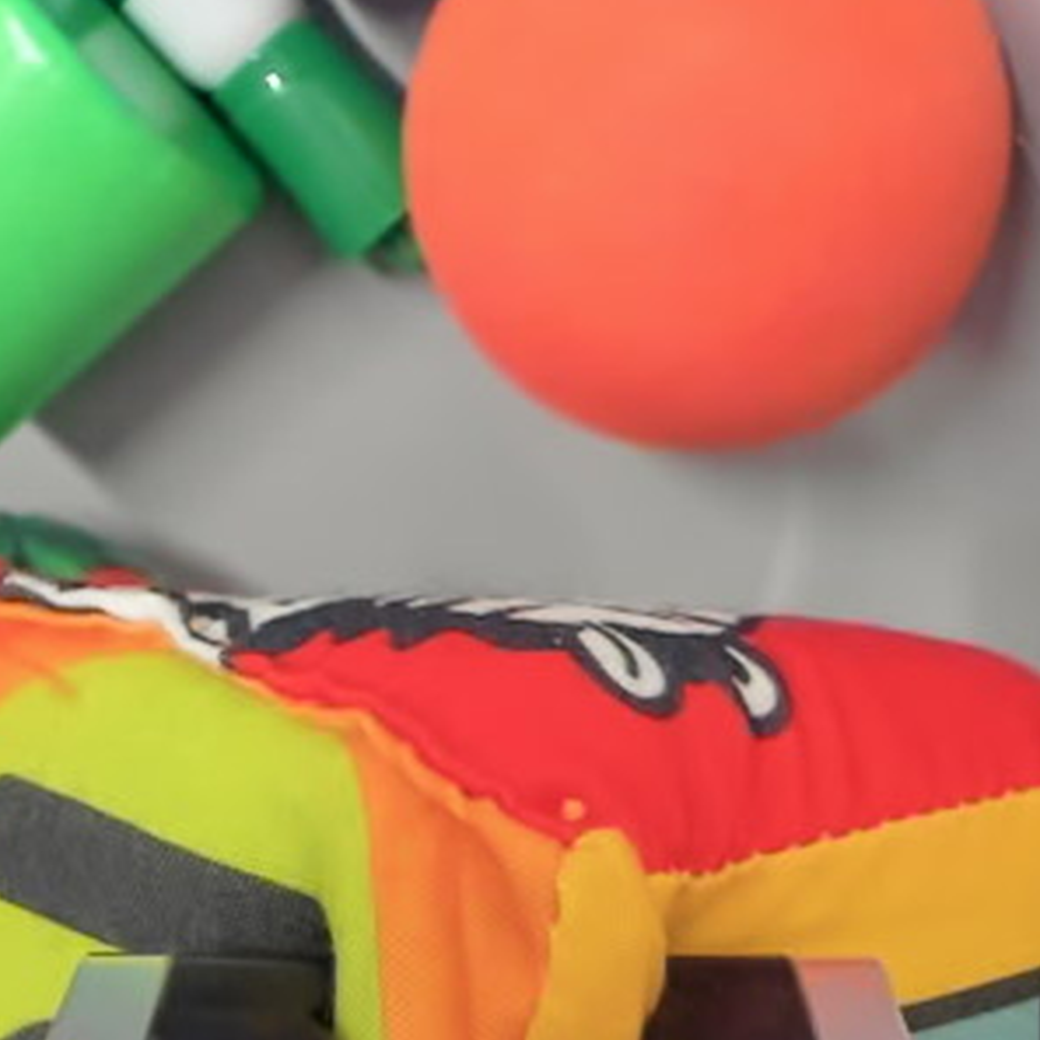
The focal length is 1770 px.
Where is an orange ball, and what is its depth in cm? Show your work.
Pixel: (716, 127)
Edges: (407, 141), (1010, 141)
Span in the image = 1010 − 407 = 603 px
Real span ≈ 5.7 cm
Distance = focal length × real span ÷ span in the image = 1770 × 5.7 ÷ 603 = 16.7 cm
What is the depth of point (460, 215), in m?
0.169
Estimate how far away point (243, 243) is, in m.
0.212
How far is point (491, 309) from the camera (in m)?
0.173
